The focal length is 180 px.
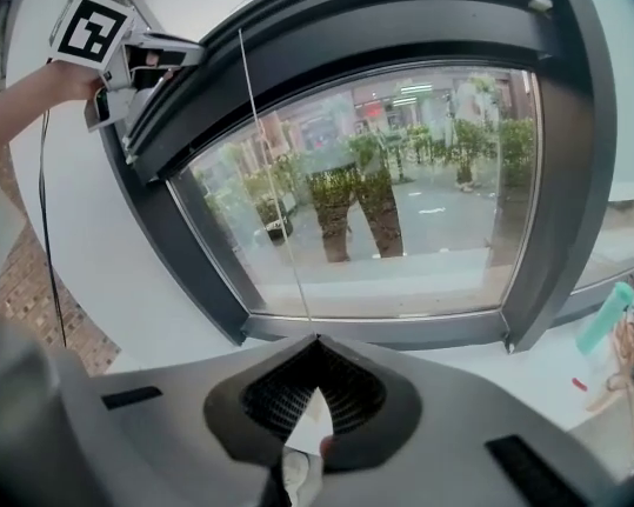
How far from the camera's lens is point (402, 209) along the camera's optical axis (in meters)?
0.347

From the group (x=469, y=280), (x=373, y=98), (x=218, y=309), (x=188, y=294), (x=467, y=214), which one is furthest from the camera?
(x=218, y=309)

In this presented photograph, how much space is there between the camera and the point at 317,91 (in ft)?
0.751

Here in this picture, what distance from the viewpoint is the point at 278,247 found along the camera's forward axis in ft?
1.651

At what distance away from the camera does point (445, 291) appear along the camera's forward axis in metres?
0.440

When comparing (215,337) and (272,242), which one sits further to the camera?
(215,337)

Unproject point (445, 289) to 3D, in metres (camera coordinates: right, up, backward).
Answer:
(0.366, -0.107, -0.438)

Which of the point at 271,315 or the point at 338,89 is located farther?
the point at 271,315

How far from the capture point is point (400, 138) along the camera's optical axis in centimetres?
26.3

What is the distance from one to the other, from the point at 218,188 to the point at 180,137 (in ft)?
0.603

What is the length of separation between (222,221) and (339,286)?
403 mm

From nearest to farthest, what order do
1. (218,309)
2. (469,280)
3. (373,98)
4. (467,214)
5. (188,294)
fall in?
(373,98) < (467,214) < (469,280) < (188,294) < (218,309)

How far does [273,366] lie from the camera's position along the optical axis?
2.83 inches

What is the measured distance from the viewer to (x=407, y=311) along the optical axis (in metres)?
0.478

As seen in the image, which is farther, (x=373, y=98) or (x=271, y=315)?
(x=271, y=315)

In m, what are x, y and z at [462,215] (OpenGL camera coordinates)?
(0.314, 0.079, -0.313)

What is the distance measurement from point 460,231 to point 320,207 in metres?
0.327

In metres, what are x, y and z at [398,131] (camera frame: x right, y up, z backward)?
(0.142, 0.215, -0.257)

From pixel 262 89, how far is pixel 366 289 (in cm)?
52.1

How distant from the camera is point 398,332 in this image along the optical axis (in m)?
0.458

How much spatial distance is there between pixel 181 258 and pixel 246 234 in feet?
0.677

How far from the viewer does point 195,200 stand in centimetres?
45.5
